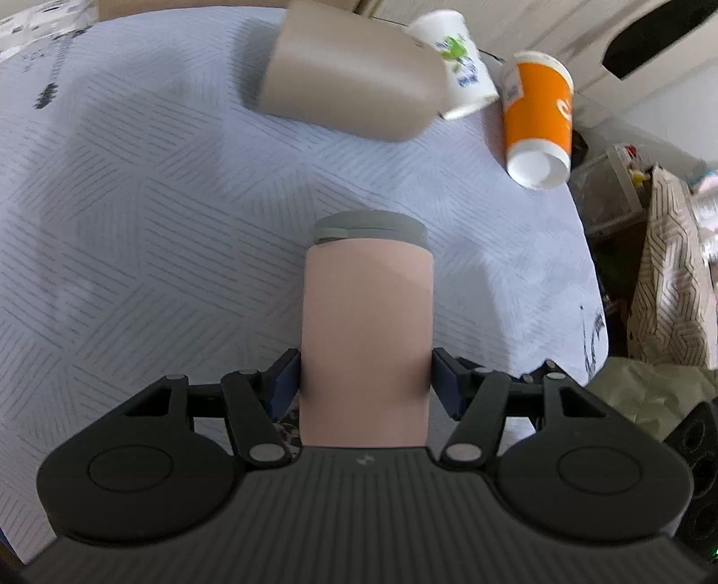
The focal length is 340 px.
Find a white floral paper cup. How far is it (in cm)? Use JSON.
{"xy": [457, 59], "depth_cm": 20.8}
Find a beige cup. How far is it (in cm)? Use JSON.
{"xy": [350, 76], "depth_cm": 15.2}
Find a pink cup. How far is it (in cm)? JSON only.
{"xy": [366, 341], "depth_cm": 12.2}
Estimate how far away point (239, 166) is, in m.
0.174
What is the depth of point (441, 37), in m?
0.202
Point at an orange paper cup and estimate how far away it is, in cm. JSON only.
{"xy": [536, 117], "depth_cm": 24.6}
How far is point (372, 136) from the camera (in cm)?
19.9
